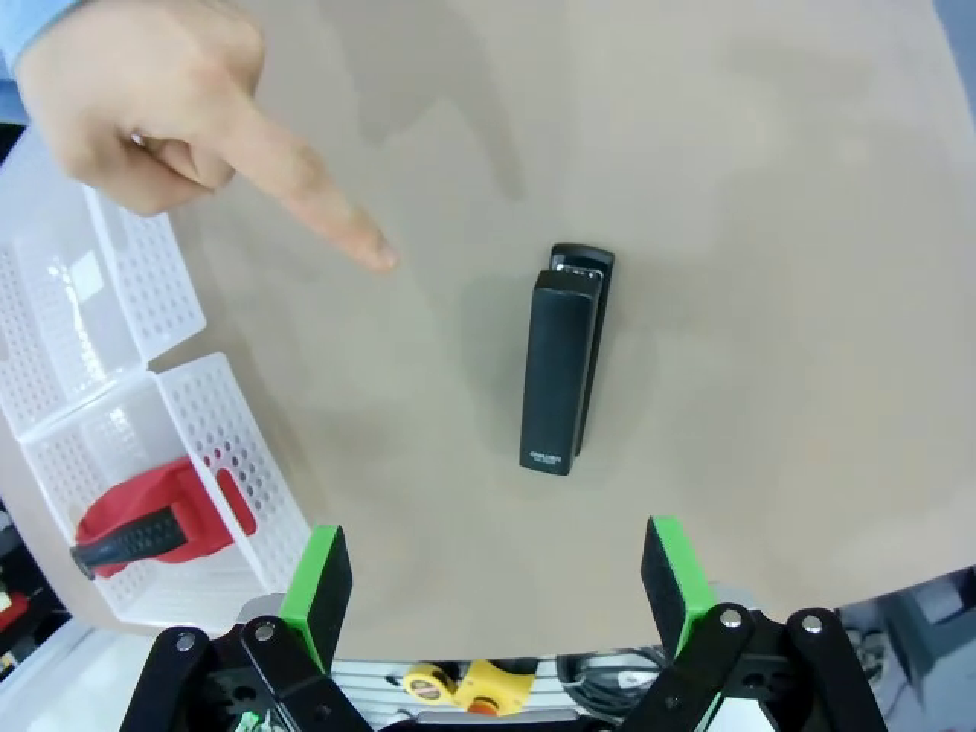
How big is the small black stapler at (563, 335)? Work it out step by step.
Real size: about 11.9 cm
Opposite edges: (540, 470), (579, 244)
Apparent size = sqrt((579 - 540)^2 + (470 - 244)^2) = 229 px
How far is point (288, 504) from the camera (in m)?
0.393
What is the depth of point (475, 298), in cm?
30.7
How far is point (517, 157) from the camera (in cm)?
27.4
